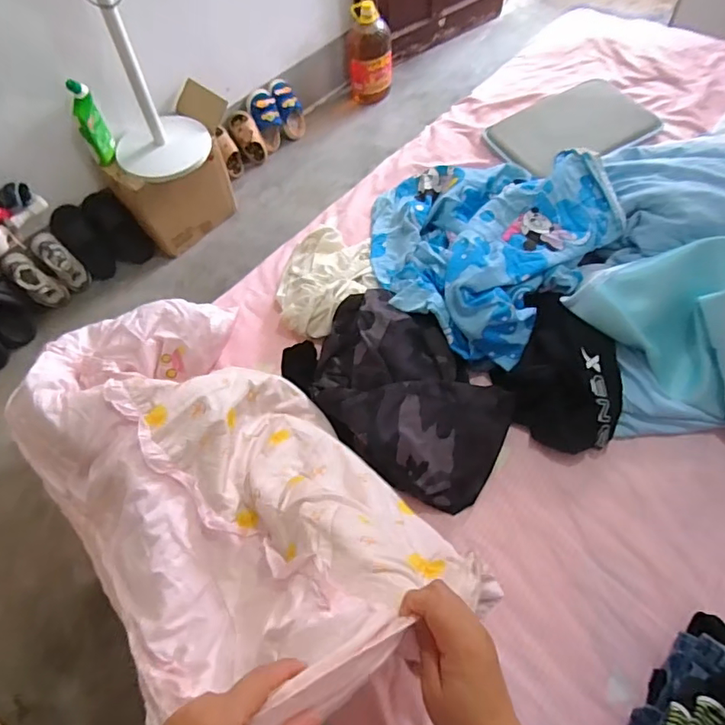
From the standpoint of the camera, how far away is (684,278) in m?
0.894

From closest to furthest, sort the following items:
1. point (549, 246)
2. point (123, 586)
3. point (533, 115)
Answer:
point (123, 586) < point (549, 246) < point (533, 115)

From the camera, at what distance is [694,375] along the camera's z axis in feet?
2.799

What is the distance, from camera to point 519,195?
40.05 inches

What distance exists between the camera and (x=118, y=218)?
71.22 inches

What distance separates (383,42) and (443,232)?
58.06 inches

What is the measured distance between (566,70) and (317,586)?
146.7cm

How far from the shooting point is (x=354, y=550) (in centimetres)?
51.1

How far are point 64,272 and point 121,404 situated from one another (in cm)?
121.9

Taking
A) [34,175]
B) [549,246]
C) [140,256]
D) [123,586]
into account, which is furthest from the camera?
[140,256]

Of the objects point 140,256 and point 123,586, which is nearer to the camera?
point 123,586

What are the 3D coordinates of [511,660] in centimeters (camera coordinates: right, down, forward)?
(21.0, 41.8, 71.3)

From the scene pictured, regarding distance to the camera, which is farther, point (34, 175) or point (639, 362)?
point (34, 175)

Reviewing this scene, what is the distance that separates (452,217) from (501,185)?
0.168 metres

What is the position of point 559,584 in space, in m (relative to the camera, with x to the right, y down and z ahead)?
(0.294, 0.331, 0.758)

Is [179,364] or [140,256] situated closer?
[179,364]

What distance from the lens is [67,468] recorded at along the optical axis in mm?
809

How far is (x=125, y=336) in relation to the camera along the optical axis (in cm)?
87.7

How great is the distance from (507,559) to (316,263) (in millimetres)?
634

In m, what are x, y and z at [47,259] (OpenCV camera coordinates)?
(-1.019, -0.334, 1.708)

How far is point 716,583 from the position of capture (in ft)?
2.480

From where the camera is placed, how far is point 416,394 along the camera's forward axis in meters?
0.829

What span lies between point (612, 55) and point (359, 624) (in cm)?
162.3
